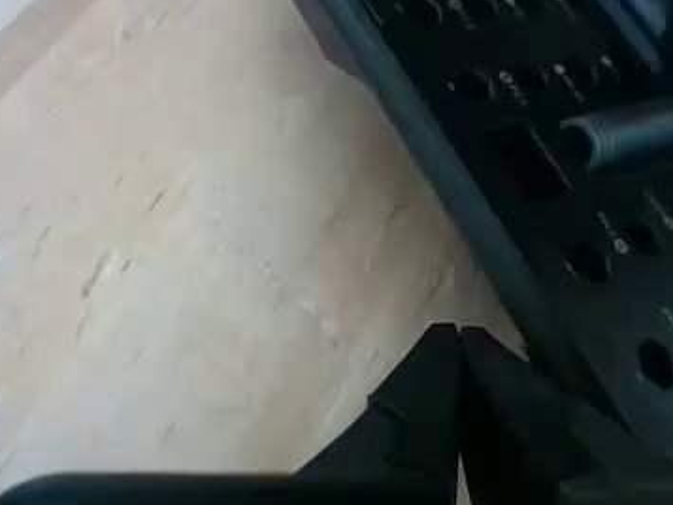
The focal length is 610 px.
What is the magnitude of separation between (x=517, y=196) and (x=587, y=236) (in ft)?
0.049

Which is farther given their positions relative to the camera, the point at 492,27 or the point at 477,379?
the point at 492,27

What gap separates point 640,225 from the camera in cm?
11.1

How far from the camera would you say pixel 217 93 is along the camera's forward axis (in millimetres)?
145

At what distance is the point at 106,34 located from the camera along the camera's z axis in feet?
0.487

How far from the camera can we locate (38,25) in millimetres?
148

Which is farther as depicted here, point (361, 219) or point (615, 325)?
point (361, 219)

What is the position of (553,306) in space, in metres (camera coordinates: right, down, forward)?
(0.036, 0.009, 0.098)

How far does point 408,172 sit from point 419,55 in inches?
1.37

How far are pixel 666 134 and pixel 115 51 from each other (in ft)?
0.404

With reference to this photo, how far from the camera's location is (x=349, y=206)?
0.138m

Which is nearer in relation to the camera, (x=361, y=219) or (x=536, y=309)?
(x=536, y=309)

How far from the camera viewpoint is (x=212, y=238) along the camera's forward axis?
0.131 metres

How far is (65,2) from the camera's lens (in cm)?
15.1

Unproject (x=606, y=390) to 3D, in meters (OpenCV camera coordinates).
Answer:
(0.043, 0.022, 0.094)

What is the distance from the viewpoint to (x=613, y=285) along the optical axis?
0.104 meters

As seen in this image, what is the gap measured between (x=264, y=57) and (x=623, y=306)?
0.100 meters

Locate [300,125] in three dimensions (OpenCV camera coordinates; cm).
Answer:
(-0.8, -3.0, 14.4)

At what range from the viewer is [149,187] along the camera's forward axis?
134 millimetres

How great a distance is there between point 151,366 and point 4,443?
0.090 feet
